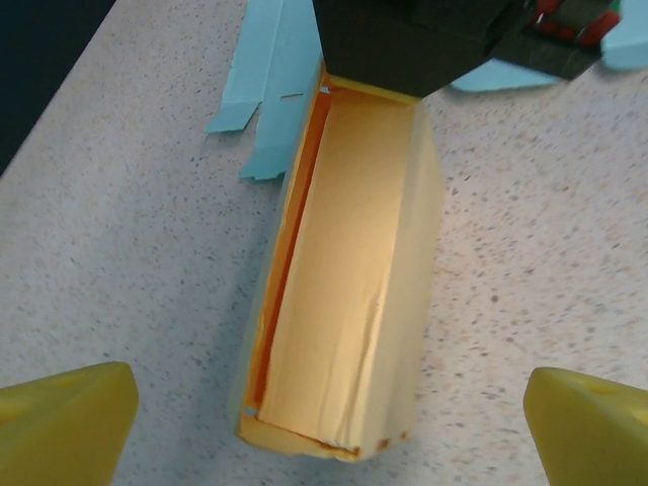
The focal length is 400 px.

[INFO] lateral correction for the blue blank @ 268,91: left
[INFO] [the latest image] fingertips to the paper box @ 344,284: 5.1 centimeters
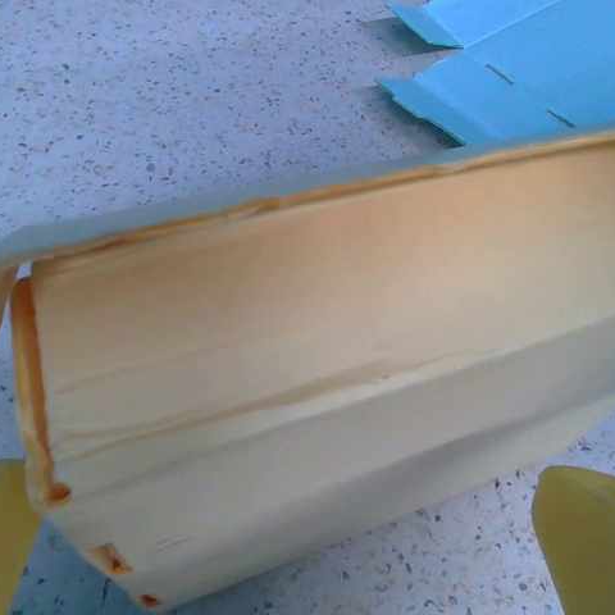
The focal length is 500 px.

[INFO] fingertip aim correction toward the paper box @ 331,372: 0.6 centimeters right, then 3.1 centimeters up
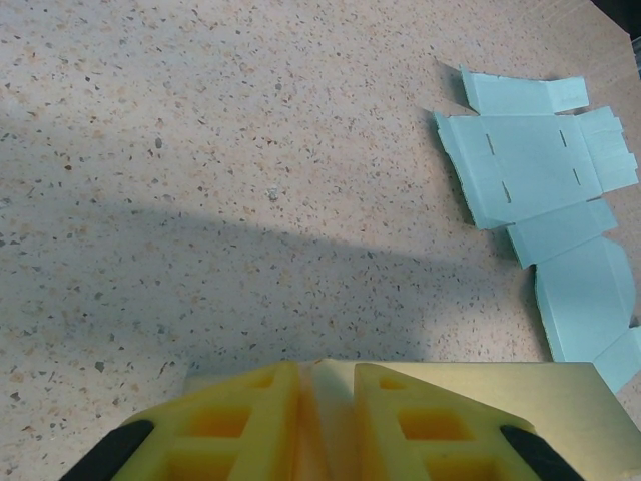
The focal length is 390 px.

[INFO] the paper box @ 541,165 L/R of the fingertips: right
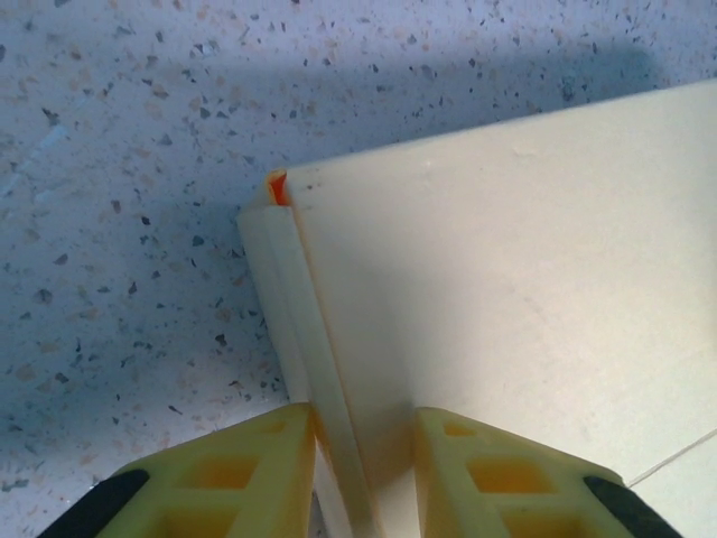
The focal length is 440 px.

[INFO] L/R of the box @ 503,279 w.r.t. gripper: right
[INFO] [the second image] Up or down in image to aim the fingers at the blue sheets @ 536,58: up
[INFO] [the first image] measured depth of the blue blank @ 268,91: 33.6 centimeters
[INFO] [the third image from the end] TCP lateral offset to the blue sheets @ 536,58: 14.9 centimeters right
